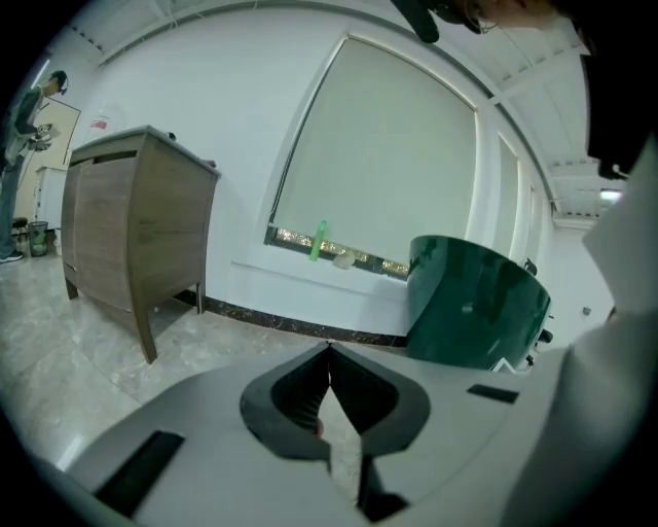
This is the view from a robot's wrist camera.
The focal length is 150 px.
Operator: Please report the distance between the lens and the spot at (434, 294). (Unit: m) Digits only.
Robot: 0.522
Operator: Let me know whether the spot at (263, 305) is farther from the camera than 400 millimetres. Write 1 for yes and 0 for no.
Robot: 1
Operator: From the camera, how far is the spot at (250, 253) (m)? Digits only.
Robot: 0.757
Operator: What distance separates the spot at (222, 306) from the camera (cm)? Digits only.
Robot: 78.9
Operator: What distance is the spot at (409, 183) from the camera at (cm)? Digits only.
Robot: 98.0
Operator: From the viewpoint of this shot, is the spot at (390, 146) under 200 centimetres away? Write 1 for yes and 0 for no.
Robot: 1
